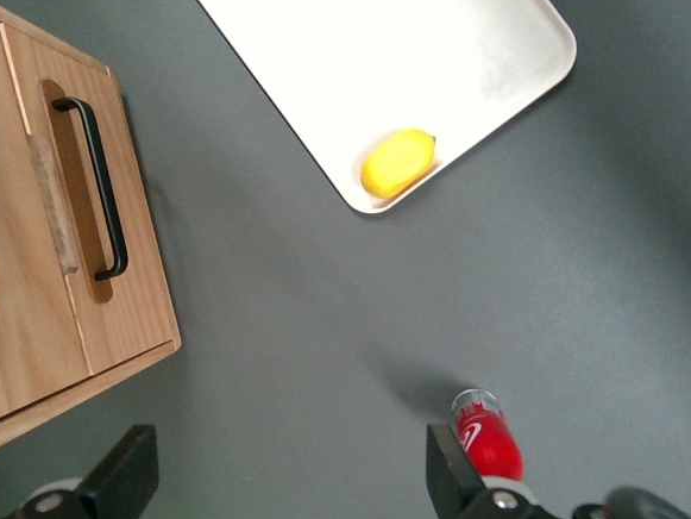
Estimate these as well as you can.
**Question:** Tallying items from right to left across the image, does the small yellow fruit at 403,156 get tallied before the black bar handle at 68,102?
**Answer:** Yes

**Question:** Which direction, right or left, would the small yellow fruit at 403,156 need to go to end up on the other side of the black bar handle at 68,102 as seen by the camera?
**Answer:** Left

